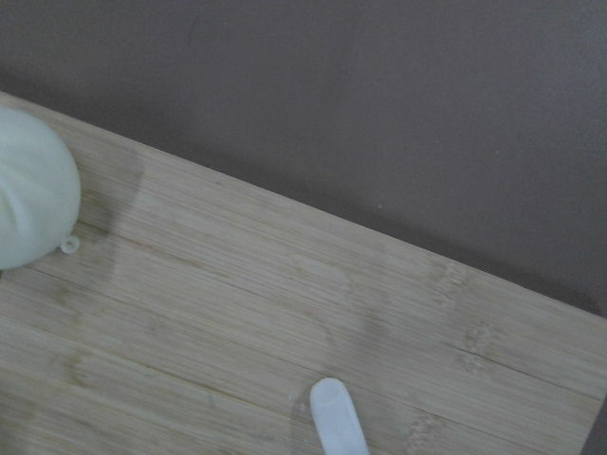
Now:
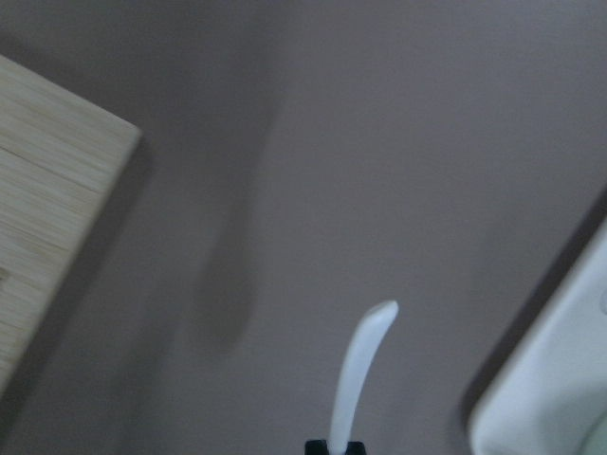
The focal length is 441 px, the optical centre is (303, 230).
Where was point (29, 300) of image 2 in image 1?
out of view
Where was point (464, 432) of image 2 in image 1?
out of view
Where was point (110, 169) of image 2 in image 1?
out of view
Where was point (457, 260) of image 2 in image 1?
out of view
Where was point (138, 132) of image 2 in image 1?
out of view
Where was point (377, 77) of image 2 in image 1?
out of view
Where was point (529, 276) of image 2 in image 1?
out of view
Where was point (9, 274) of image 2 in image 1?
out of view
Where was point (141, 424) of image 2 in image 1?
out of view
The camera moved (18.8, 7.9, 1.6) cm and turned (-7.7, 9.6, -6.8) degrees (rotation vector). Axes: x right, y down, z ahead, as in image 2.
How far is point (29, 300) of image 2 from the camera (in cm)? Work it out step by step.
Same point in image 1: out of view, so can't triangulate
Depth ≈ 21.0 cm
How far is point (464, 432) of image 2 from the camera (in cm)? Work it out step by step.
Same point in image 1: out of view, so can't triangulate
Depth ≈ 27.8 cm
